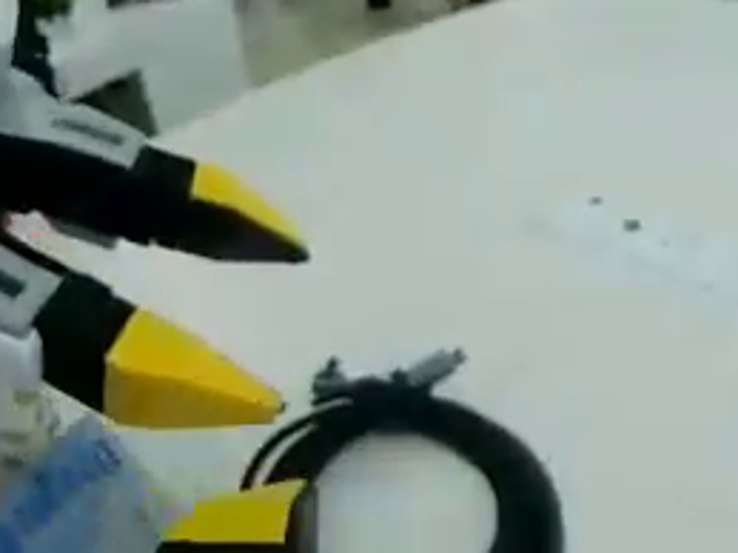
Operator: Let me know whether the spot at (78,78) is farther from the camera than 100 cm. Reply YES or NO.
Robot: YES
Operator: What is the depth value of the spot at (551,115) (centimetres)?
Robot: 44.3
Operator: What distance is there between the spot at (551,115) and the spot at (29,232) (centimetres)?
Robot: 47.8
Operator: Pick the nearer of the spot at (272,21) and the spot at (223,292).
Robot: spot at (223,292)
Operator: Of the spot at (437,337) and the spot at (29,232), which one is farther from the camera?
Robot: spot at (29,232)
